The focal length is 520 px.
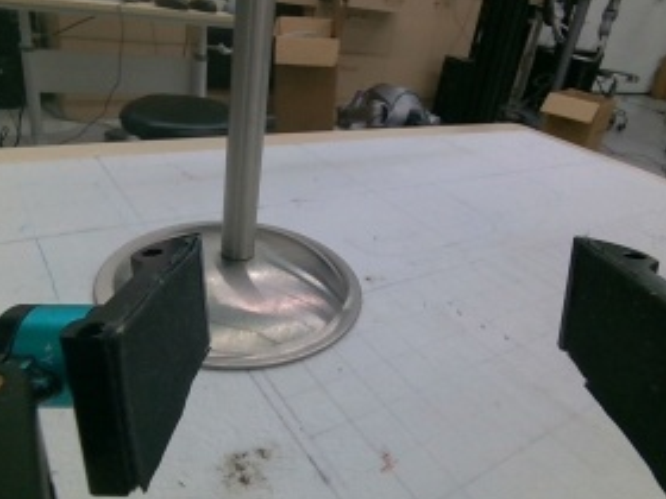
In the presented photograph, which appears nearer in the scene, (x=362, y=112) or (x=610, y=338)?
(x=610, y=338)

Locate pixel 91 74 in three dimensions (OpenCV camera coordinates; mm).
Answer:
(-844, -612, 1782)

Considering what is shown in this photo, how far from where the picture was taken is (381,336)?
276 mm

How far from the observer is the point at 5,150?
16.77 inches

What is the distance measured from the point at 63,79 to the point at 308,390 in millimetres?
1888

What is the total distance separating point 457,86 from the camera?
3.027 metres

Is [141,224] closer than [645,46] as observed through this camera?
Yes

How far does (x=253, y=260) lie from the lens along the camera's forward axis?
0.978 ft

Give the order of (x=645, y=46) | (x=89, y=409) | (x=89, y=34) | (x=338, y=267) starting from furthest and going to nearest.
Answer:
1. (x=645, y=46)
2. (x=89, y=34)
3. (x=338, y=267)
4. (x=89, y=409)

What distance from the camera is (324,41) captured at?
6.938ft

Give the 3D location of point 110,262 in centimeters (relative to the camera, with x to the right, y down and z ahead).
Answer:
(-12.7, 0.7, 29.3)

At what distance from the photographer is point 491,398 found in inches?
9.70

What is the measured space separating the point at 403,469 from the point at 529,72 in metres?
3.845

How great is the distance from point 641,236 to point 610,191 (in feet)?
0.391

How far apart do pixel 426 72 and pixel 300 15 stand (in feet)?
3.096

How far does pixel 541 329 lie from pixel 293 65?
2026 millimetres

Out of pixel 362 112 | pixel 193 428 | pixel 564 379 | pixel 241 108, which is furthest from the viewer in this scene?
pixel 362 112

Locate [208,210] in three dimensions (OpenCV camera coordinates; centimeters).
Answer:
(-9.2, -2.9, 38.0)

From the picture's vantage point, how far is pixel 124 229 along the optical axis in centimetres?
33.7

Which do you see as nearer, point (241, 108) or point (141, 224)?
point (241, 108)

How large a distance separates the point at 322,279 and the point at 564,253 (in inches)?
8.33

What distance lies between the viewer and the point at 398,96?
8.259ft

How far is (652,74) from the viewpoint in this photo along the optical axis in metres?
4.818
